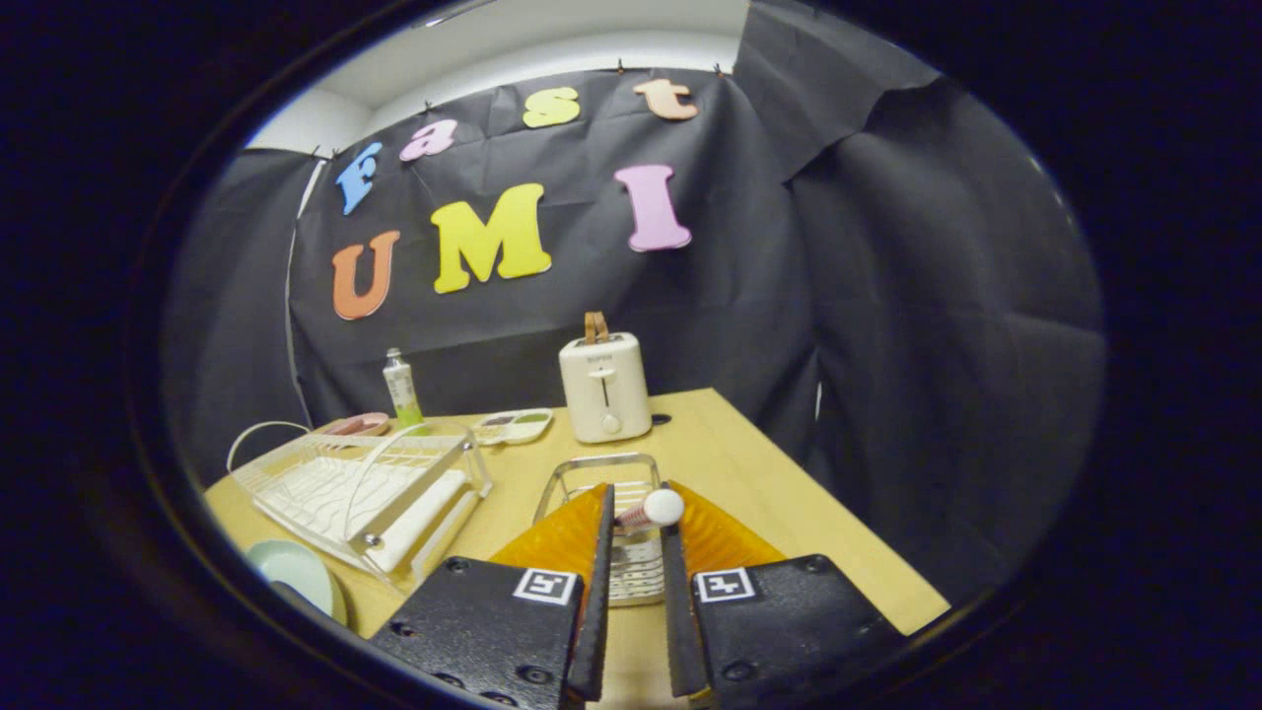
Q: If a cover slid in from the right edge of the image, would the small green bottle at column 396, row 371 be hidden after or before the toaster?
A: after
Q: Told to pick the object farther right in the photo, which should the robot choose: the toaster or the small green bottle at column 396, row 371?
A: the toaster
